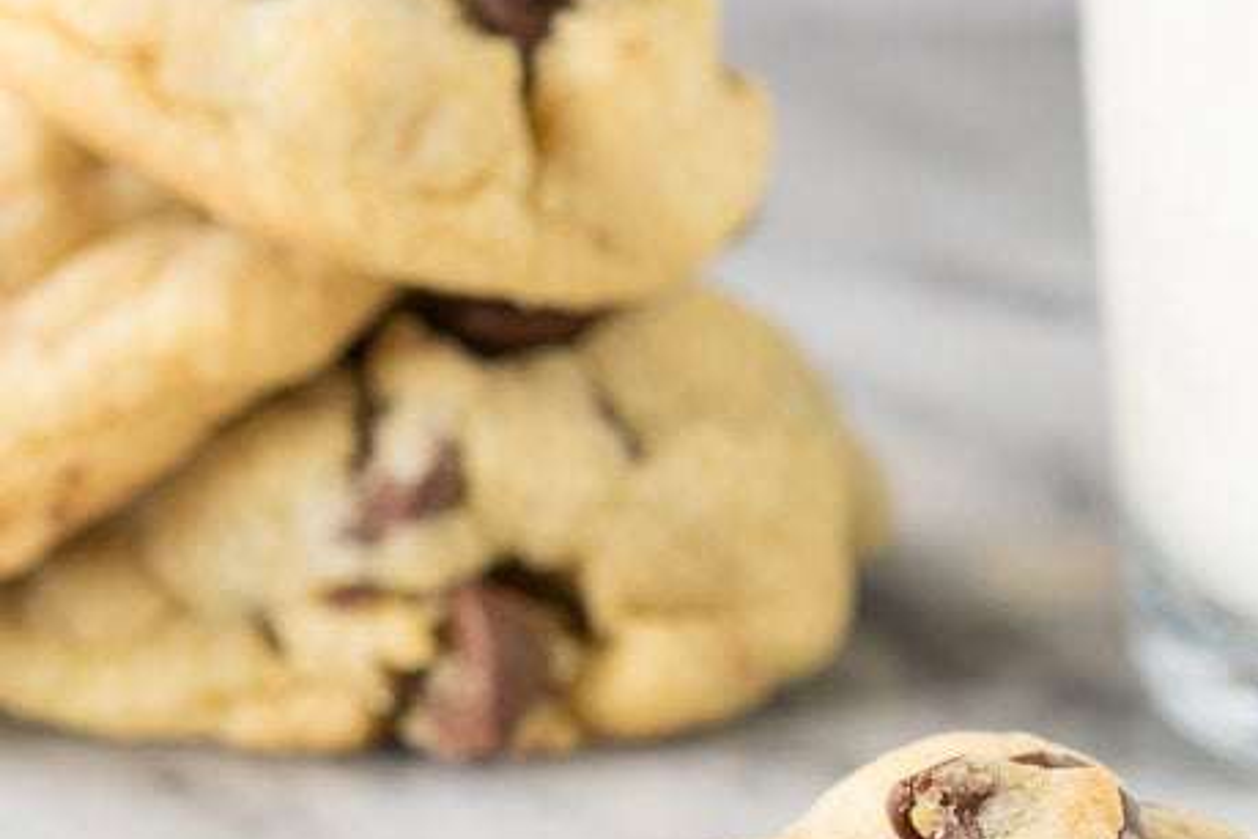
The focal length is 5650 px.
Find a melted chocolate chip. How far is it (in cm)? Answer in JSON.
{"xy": [486, 673], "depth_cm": 41.9}
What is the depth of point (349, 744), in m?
0.423
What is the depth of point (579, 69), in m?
0.407
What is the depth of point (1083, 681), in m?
0.446
